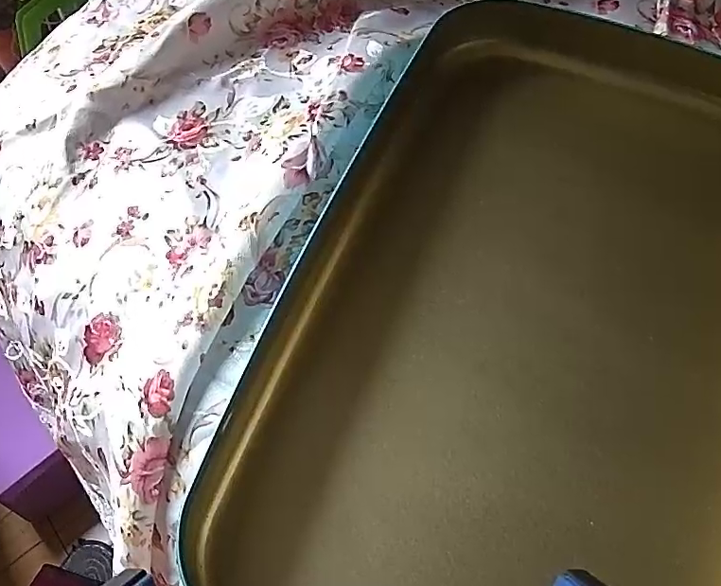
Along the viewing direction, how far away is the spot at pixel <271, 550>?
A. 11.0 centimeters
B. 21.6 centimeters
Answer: B. 21.6 centimeters
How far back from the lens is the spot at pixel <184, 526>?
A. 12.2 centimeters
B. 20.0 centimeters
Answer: B. 20.0 centimeters
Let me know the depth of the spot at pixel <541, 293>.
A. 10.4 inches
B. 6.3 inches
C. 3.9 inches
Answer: A. 10.4 inches
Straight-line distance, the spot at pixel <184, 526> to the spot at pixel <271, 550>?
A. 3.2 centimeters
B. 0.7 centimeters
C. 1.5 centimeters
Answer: A. 3.2 centimeters
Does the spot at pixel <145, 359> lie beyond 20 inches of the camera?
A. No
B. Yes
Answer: A. No
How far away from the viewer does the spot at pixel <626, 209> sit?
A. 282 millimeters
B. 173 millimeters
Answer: A. 282 millimeters
